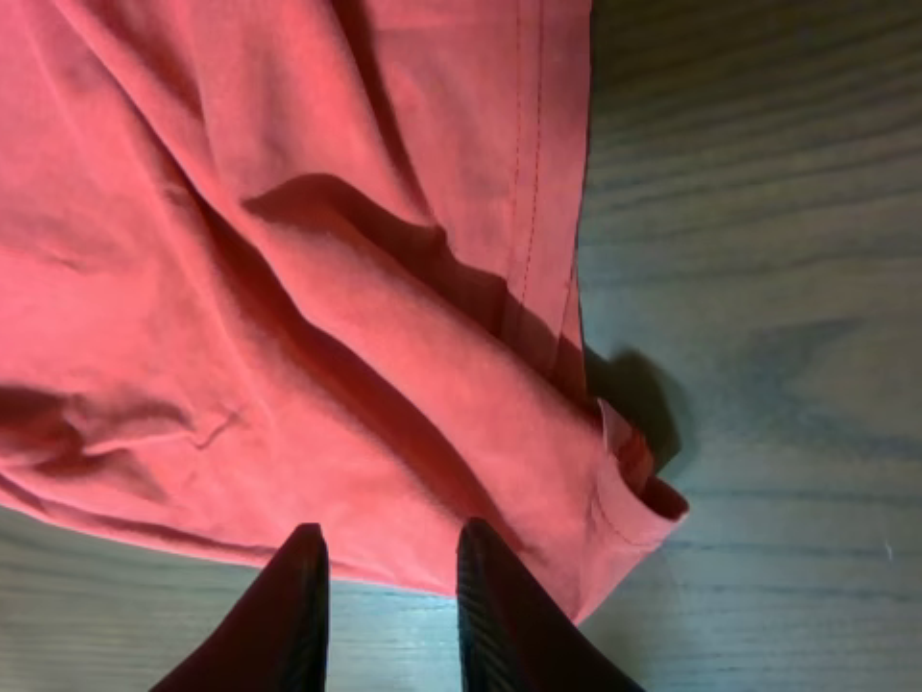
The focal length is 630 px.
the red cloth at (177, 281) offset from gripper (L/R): left by 2.8 inches
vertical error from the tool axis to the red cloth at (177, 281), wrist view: up by 0.1 inches
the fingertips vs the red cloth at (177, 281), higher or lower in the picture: lower
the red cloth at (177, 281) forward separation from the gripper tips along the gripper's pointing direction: 5.1 inches
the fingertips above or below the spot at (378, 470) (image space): below
